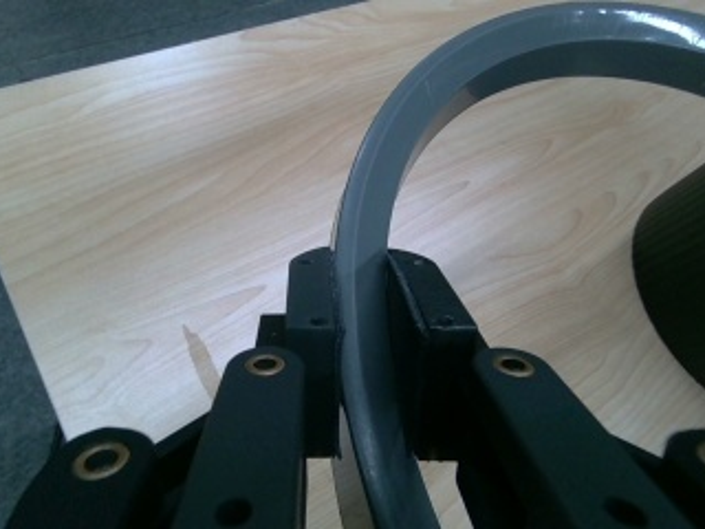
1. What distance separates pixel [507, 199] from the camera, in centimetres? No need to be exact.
Somewhere near 37 cm.
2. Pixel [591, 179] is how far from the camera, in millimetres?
That's 404 mm.
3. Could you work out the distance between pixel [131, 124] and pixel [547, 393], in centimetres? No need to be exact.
32 cm
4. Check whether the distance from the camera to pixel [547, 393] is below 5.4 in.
yes
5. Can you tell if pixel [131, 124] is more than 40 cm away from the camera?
no
